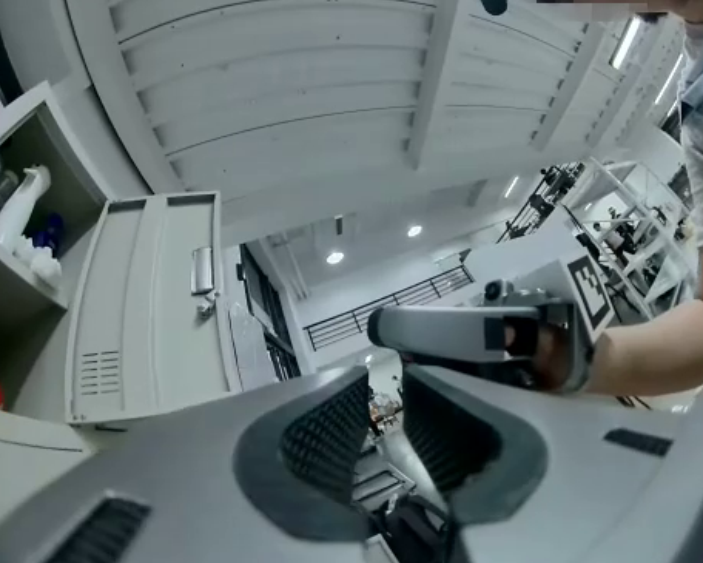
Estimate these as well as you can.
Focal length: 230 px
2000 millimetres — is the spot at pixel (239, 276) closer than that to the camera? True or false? false
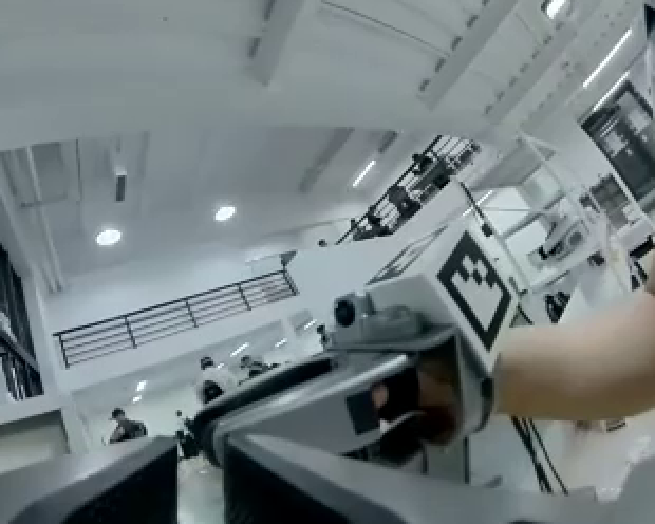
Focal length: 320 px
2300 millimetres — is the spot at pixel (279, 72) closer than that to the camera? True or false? true
